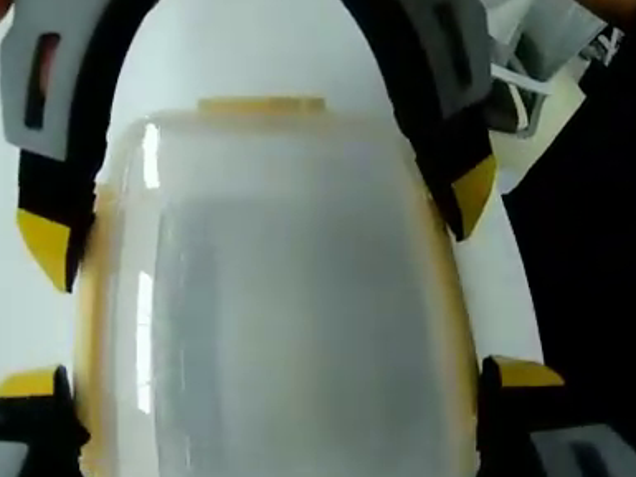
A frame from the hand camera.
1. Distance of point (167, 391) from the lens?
6.3 inches
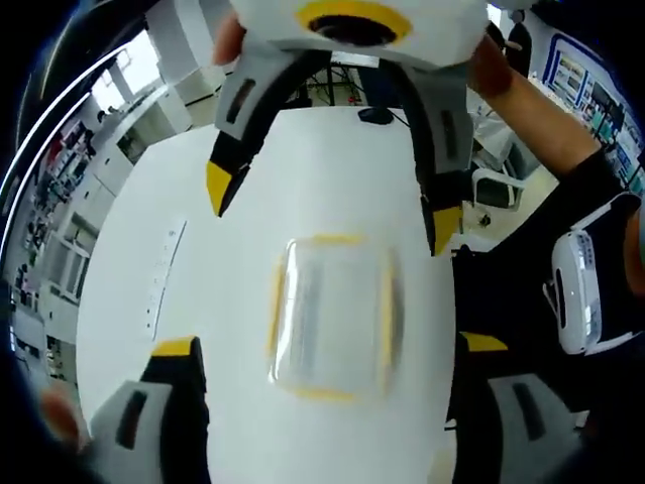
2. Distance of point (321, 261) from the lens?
14.0 inches
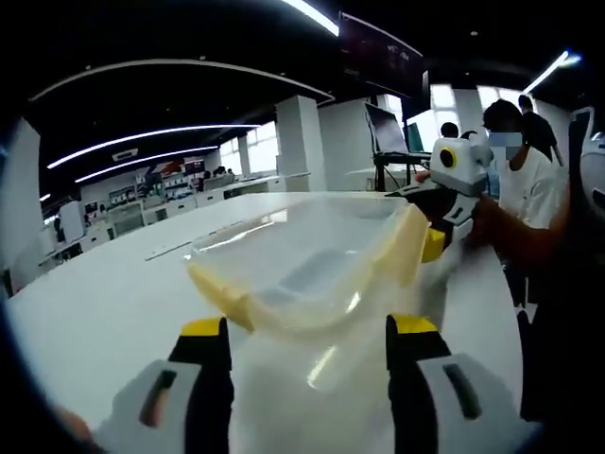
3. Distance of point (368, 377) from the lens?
3.8 inches
